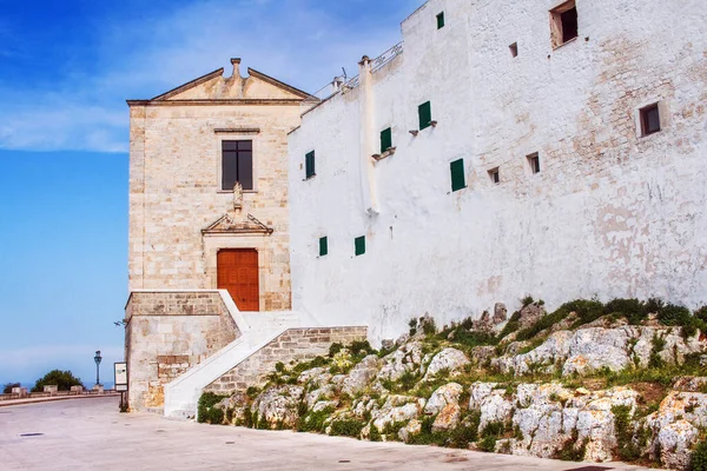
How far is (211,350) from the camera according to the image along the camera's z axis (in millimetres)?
24594

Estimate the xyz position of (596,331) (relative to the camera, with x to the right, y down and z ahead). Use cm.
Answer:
(434, 171, 1398)

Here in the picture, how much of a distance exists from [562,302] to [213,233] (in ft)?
50.3

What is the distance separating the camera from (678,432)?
32.1 ft

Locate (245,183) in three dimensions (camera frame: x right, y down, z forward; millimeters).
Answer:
(-4080, -1984, 29688)

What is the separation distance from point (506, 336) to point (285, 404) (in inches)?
201

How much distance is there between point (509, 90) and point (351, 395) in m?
8.05

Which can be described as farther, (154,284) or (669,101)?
(154,284)

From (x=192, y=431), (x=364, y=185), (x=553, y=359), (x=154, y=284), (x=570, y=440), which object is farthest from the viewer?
(x=154, y=284)

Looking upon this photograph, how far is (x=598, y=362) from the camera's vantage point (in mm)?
13273

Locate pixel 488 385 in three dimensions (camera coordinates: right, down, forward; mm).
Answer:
(2287, 2546, 13297)

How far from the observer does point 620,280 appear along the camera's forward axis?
51.4 ft

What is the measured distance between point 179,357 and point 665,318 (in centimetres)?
1515

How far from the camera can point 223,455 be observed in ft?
41.7

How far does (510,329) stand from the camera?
17.5m

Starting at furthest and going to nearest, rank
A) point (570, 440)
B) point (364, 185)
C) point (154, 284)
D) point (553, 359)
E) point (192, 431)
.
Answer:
point (154, 284)
point (364, 185)
point (192, 431)
point (553, 359)
point (570, 440)

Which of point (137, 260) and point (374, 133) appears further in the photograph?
point (137, 260)

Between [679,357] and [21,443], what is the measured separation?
41.4 ft

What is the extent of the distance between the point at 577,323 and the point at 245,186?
663 inches

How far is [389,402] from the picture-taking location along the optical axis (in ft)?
48.9

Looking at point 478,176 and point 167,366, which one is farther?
point 167,366

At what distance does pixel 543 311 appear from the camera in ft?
56.6

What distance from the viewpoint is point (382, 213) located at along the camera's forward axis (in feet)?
75.5
